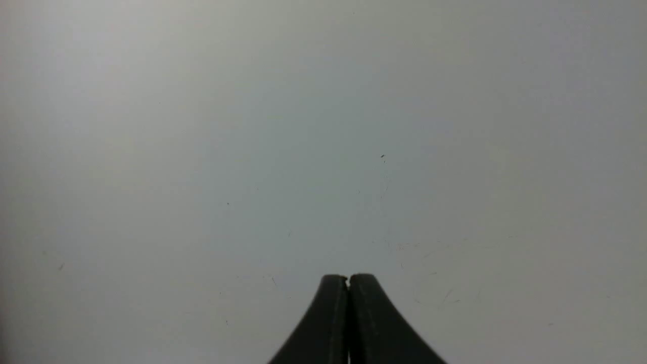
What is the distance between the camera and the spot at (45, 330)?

76 cm

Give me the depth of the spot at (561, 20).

47 cm

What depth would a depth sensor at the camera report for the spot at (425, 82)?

52 cm

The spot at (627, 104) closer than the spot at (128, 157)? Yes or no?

yes

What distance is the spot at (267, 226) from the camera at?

61 cm

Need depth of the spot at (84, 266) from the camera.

71 cm

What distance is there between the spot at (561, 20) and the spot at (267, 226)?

42 cm

